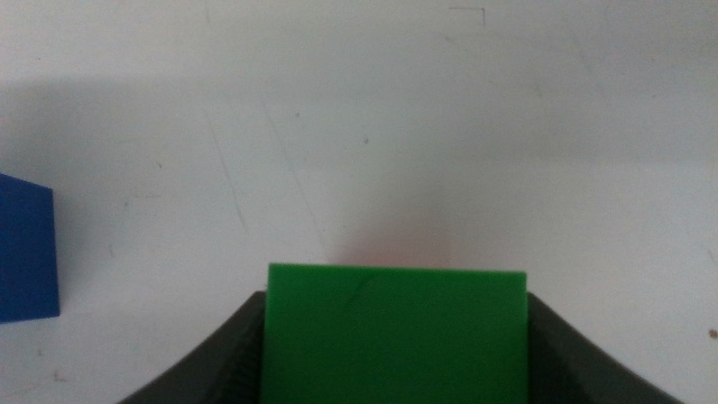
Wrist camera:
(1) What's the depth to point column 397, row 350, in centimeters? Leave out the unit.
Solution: 10
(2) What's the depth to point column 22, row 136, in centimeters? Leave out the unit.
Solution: 20
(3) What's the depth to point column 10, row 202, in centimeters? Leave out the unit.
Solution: 17
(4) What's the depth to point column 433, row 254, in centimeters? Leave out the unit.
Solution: 20
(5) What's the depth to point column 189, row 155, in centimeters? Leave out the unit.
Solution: 20
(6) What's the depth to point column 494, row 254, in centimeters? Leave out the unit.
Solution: 20
